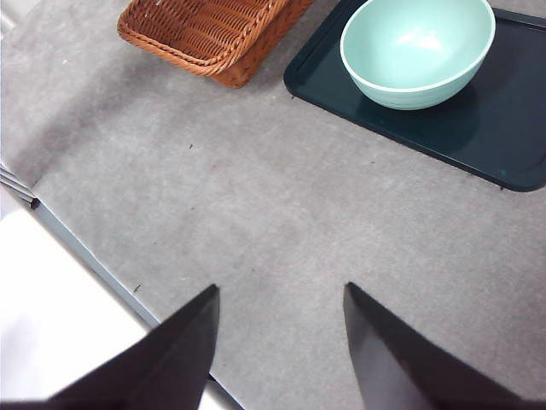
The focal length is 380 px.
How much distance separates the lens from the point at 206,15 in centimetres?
49.2

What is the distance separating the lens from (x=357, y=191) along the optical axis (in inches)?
13.32

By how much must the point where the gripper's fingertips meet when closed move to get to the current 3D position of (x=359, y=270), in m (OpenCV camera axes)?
(0.063, 0.024, 0.186)

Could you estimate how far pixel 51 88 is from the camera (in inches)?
21.58

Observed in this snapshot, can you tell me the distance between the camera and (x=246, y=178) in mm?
380

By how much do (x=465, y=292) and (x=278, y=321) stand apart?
14.2cm

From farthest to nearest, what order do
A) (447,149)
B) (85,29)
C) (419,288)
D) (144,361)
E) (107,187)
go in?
(85,29), (107,187), (447,149), (419,288), (144,361)

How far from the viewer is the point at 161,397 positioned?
7.8 centimetres

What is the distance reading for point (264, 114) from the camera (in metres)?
0.41

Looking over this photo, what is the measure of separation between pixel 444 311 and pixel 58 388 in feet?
1.11

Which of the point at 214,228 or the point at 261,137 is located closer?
the point at 214,228

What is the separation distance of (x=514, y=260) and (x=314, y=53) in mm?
280

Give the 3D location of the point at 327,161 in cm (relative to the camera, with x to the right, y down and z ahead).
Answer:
(4.4, -3.9, 36.0)

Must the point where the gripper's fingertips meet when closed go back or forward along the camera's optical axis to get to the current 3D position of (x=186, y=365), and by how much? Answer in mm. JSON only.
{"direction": "back", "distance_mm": 32}

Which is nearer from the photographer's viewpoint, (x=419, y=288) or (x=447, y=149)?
(x=419, y=288)

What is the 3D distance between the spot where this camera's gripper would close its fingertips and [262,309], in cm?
20.6

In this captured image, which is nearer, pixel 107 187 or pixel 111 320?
pixel 111 320

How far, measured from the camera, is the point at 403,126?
348mm

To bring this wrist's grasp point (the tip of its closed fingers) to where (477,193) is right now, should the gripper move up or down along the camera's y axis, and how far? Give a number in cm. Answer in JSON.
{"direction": "up", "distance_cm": 3.8}

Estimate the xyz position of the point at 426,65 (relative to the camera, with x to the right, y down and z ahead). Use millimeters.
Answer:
(139, -131, 365)

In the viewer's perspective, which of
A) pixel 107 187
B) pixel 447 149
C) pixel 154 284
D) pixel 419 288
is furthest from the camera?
pixel 107 187

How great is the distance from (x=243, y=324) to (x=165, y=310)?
0.256ft

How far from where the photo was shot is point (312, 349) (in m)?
0.29

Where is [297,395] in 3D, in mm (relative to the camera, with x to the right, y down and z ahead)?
(13, 141, 285)

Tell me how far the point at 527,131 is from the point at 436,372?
0.31 meters

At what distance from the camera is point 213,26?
1.575ft

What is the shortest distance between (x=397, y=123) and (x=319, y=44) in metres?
0.14
